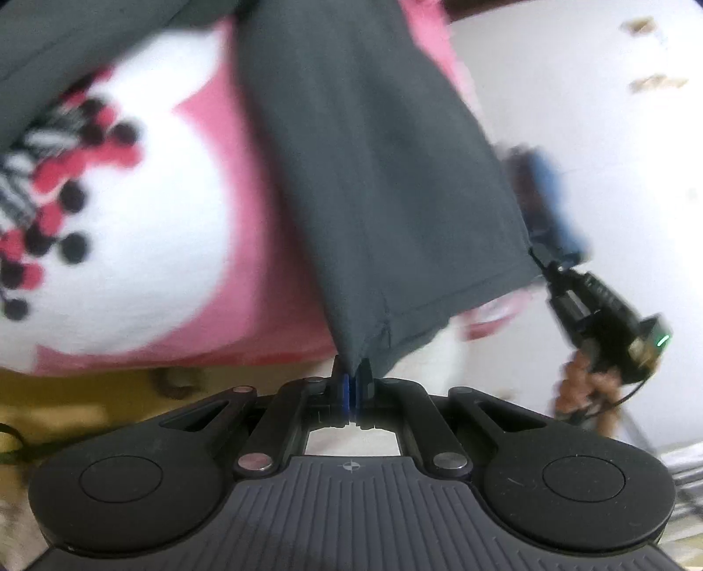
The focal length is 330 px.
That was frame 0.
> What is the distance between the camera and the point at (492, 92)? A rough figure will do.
52 in
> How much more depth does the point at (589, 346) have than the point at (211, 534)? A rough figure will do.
9 in
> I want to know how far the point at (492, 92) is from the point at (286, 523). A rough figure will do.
70 in
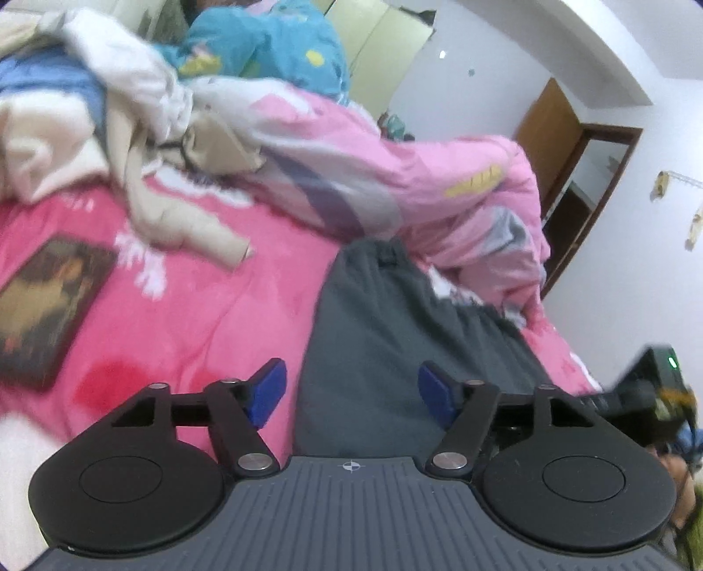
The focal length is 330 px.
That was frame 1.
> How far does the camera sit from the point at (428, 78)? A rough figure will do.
86 in
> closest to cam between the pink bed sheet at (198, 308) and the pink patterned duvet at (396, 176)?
The pink bed sheet
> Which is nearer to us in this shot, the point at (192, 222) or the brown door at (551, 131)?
The point at (192, 222)
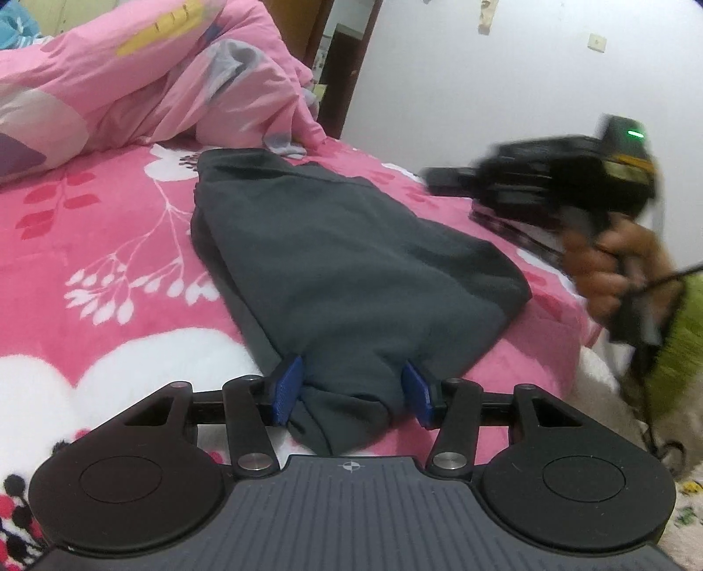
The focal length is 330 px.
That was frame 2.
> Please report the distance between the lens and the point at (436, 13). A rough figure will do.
52 in
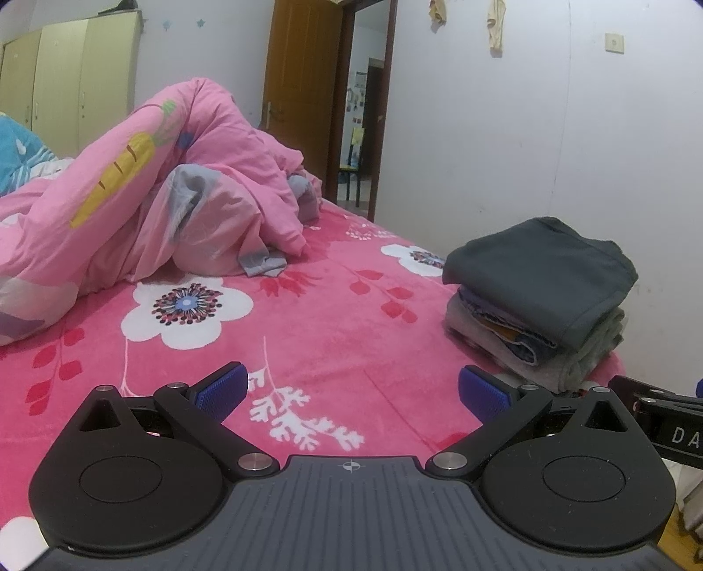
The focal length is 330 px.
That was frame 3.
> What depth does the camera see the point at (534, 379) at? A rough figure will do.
14 in
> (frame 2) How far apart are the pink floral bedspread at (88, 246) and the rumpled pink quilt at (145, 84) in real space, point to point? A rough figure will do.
15 in
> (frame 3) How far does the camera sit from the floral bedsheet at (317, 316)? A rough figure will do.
20 in
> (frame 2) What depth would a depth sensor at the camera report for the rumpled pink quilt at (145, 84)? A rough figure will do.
14 in
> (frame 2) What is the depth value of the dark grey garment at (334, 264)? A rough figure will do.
7 in
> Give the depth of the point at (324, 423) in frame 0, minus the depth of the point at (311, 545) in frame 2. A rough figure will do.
2 in
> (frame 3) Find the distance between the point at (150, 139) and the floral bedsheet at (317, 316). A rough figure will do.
18 in
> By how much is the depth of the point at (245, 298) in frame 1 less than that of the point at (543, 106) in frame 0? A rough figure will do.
35 in
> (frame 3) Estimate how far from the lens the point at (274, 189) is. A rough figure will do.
28 in
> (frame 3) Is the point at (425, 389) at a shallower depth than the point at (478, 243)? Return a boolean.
True
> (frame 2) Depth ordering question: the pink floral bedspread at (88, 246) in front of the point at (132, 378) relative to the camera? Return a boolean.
False
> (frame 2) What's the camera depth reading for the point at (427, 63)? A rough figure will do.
58 in
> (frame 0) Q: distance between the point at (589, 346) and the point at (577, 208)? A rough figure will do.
46 in
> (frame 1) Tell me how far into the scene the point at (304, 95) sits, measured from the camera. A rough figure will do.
22 in
